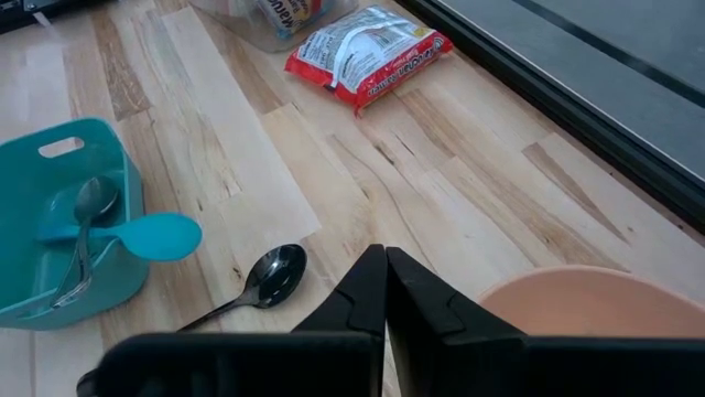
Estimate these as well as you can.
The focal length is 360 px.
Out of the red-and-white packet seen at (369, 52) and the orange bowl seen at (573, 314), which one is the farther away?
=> the red-and-white packet
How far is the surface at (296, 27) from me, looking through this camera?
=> about 417 millimeters
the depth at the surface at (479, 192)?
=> about 288 millimeters
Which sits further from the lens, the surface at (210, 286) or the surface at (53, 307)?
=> the surface at (210, 286)
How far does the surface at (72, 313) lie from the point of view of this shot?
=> about 222 millimeters
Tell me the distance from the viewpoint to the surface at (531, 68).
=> about 341 millimeters
